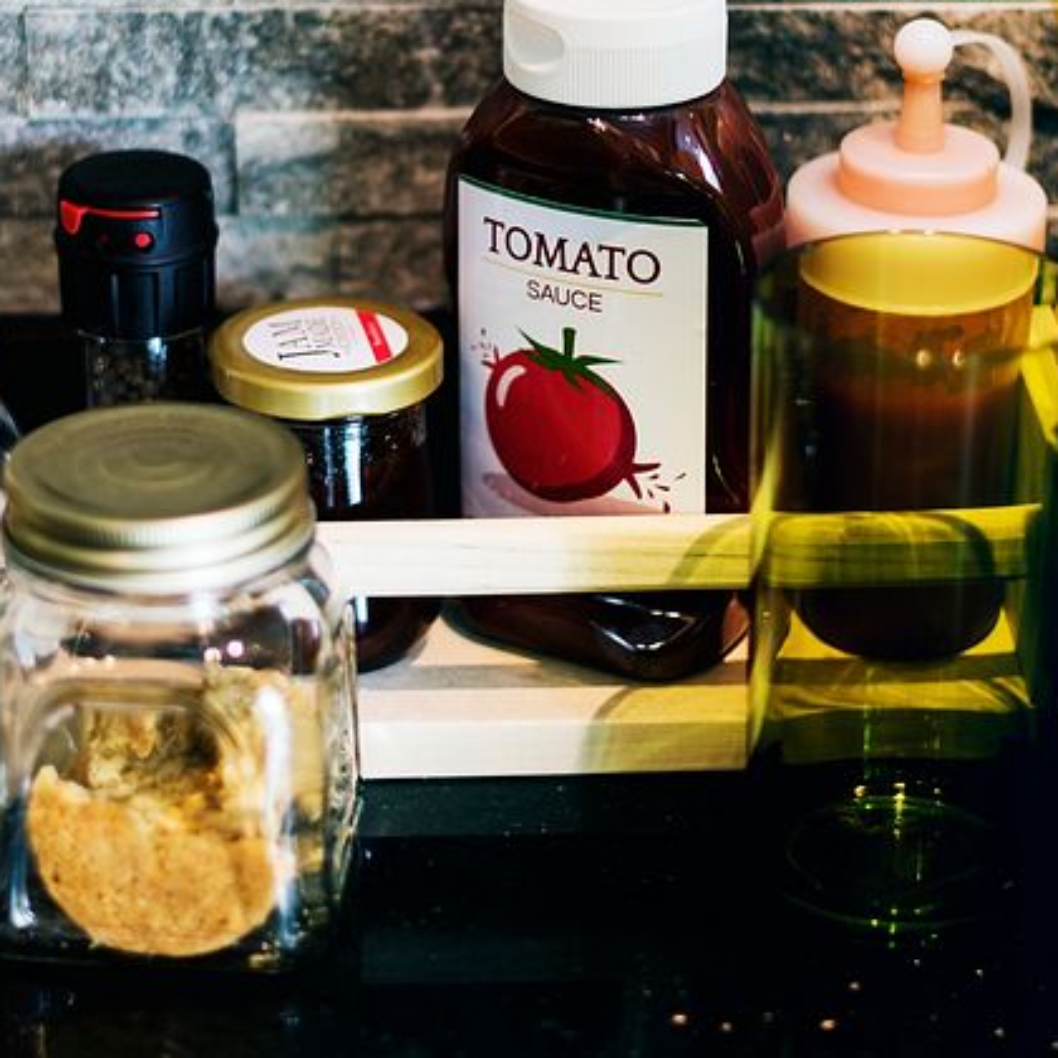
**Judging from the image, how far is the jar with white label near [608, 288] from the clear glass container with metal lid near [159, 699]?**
About 167 millimeters.

